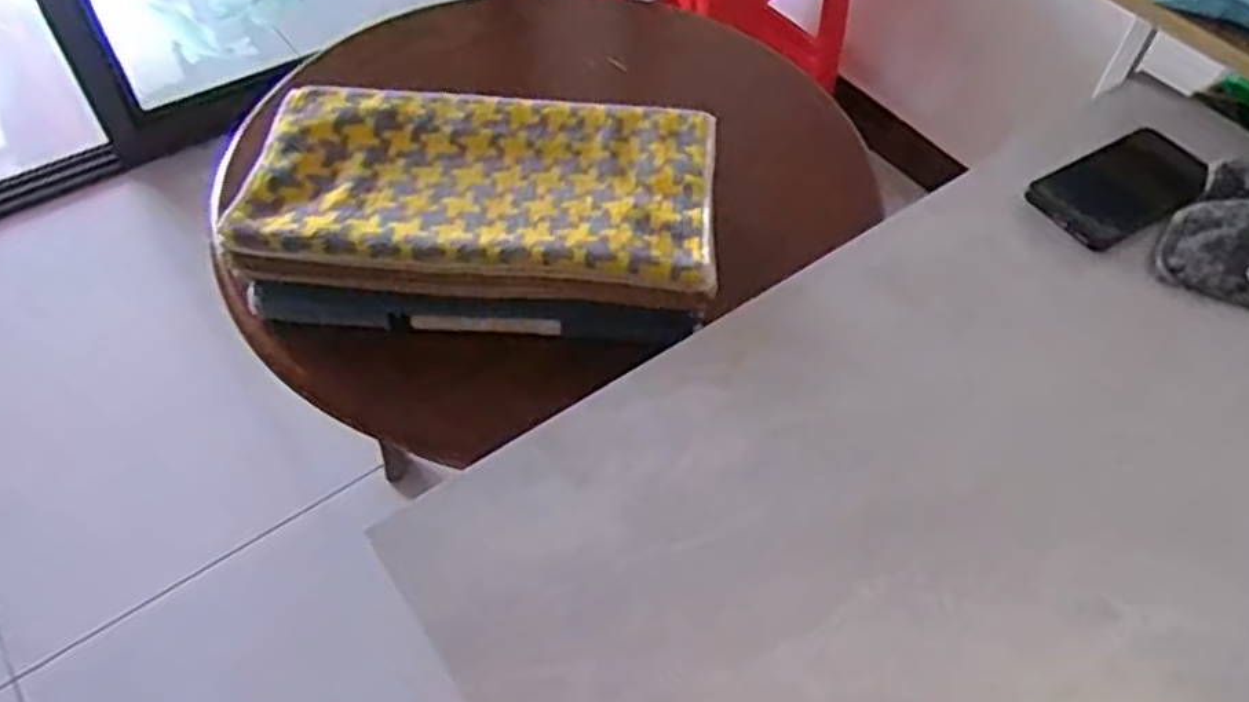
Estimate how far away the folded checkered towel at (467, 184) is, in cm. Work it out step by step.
Opposite edges: (217, 219), (716, 253)
Real span ≈ 36.5 cm
Apparent span = √((716 − 217)² + (253 − 219)²) = 500 px
Focal length ≈ 880 px
Distance = focal length × real span ÷ apparent span = 880 × 36.5 ÷ 500 = 64.2 cm
